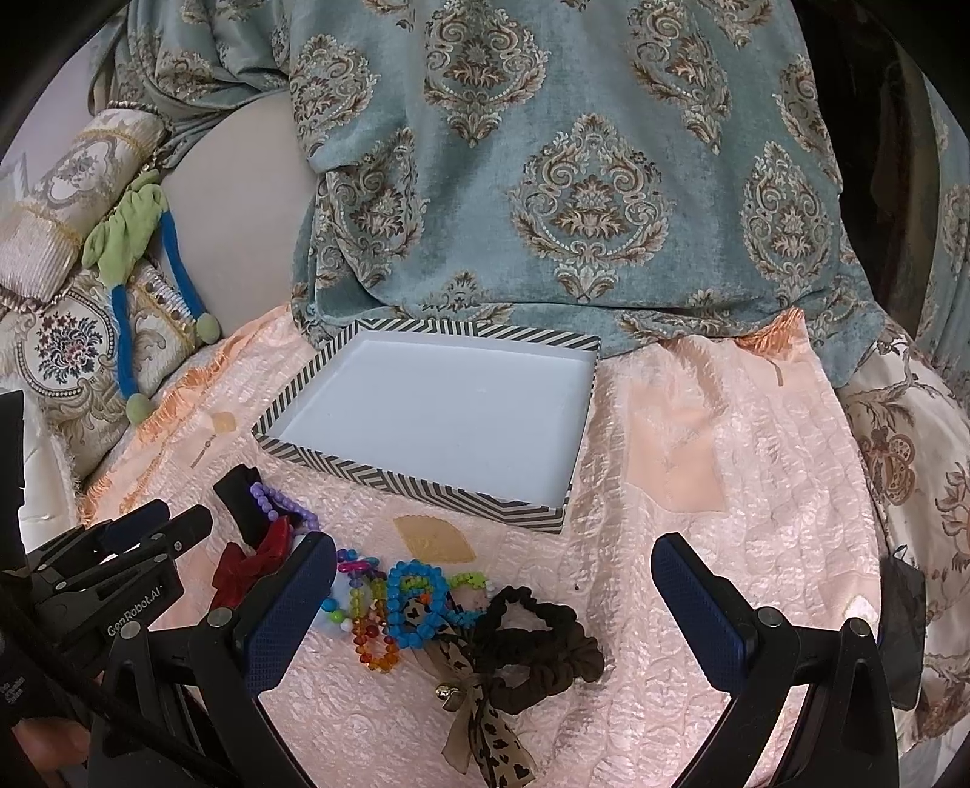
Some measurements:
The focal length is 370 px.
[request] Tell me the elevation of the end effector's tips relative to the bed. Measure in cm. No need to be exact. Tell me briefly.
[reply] The drop is 14 centimeters.
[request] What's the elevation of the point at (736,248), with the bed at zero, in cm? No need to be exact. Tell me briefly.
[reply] Its height is 12 centimeters.
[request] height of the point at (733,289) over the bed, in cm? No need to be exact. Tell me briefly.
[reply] Its height is 7 centimeters.
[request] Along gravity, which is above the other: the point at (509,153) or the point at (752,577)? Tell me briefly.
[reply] It's the point at (509,153).
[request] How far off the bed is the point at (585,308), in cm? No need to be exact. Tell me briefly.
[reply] It's 2 centimeters up.
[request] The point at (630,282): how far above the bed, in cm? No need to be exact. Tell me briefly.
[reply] It's 6 centimeters up.
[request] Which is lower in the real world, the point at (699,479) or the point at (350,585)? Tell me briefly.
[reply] The point at (699,479) is lower.
